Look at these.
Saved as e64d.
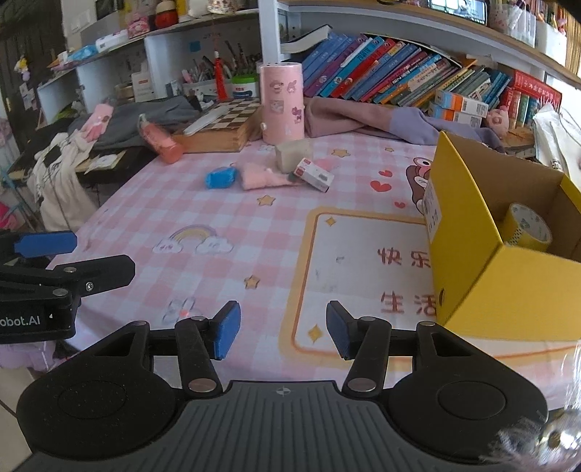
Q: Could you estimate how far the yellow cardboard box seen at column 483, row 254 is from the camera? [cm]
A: 15.3 centimetres
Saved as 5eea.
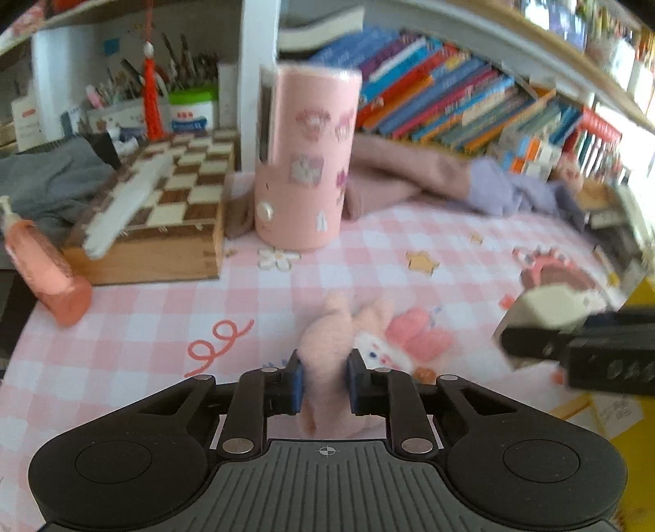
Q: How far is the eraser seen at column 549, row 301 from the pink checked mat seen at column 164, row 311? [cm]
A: 26.0 centimetres
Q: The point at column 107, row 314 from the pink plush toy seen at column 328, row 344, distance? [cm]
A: 18.8 centimetres
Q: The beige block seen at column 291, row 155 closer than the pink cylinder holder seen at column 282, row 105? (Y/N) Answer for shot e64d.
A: Y
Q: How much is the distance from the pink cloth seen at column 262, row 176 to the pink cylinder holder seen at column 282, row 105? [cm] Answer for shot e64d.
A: 16.7 centimetres
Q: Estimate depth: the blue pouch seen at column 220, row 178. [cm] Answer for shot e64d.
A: 39.0 centimetres
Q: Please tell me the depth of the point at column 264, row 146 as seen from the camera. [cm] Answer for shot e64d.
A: 50.9 centimetres
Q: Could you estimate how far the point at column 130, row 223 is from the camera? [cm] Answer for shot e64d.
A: 35.1 centimetres
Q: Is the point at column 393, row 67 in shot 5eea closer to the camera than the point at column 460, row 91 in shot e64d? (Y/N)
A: Y
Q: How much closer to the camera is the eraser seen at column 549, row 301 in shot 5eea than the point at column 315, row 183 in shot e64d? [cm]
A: 23.4 centimetres
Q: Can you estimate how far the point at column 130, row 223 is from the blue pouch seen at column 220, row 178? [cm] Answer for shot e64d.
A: 15.1 centimetres
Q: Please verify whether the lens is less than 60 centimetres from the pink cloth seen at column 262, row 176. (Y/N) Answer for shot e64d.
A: Y
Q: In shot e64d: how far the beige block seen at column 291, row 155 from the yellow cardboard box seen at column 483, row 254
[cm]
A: 30.1 centimetres
